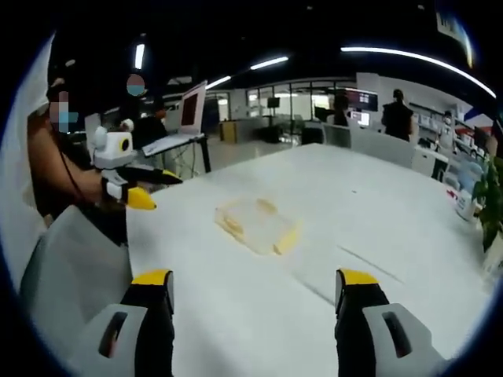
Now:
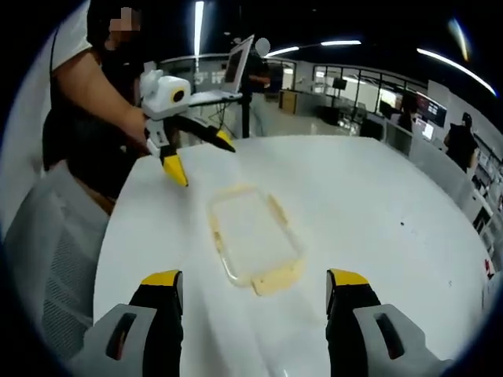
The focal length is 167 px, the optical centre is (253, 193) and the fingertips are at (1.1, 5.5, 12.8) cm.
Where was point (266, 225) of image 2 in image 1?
[263, 217]
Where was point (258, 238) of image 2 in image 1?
[261, 225]
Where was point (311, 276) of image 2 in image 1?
[307, 236]
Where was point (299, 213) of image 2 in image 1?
[283, 204]
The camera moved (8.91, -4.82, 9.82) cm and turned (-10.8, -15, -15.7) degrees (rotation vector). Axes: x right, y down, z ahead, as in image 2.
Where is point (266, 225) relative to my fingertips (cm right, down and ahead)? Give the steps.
Match in image 1: (263, 217)
Lens distortion: small
Corrected for the turn = (263, 217) rotated by (10.8, 15, 15.7) degrees = (305, 194)
Shift in x = 305 − 266 = 39 px
Pixels from centre = 305 − 253 = 52 px
Depth = (focal length × move right − pixels from centre × move ahead) / shift = (167 × 8.91 − 52 × 9.82) / 39 = (1487.97 − 510.64) / 39 = 977.33 / 39 = 25.1 cm
Right of the camera = (x − centre x) × depth / focal length = (266 − 253) × 25.1 / 167 = 2.0 cm
Down from the camera = (y − centre y) × depth / focal length = (225 − 193) × 25.1 / 167 = 4.8 cm
From the fingertips = (right, down, depth) − fingertips = (2.0, 4.8, 25.1) − (1.1, 5.5, 12.8) = (0.9, -0.7, 12.3) cm
Would the fingertips close on that exact spot? no
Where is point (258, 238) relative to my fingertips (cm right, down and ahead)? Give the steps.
Match in image 1: (261, 225)
Lens distortion: small
Corrected for the turn = (261, 225) rotated by (10.8, 15, 15.7) degrees = (300, 201)
Shift in x = 300 − 258 = 42 px
Pixels from centre = 300 − 253 = 47 px
Depth = (focal length × move right − pixels from centre × move ahead) / shift = (167 × 8.91 − 47 × 9.82) / 42 = (1487.97 − 461.54) / 42 = 1026.43 / 42 = 24.4 cm
Right of the camera = (x − centre x) × depth / focal length = (258 − 253) × 24.4 / 167 = 0.7 cm
Down from the camera = (y − centre y) × depth / focal length = (238 − 193) × 24.4 / 167 = 6.6 cm
From the fingertips = (right, down, depth) − fingertips = (0.7, 6.6, 24.4) − (1.1, 5.5, 12.8) = (-0.4, 1.1, 11.6) cm
Would the fingertips close on that exact spot? no
